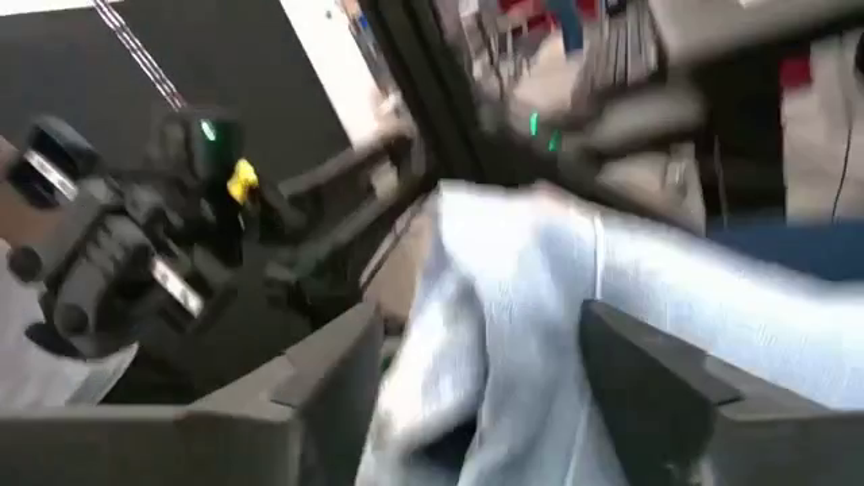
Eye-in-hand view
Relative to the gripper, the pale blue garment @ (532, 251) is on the right.
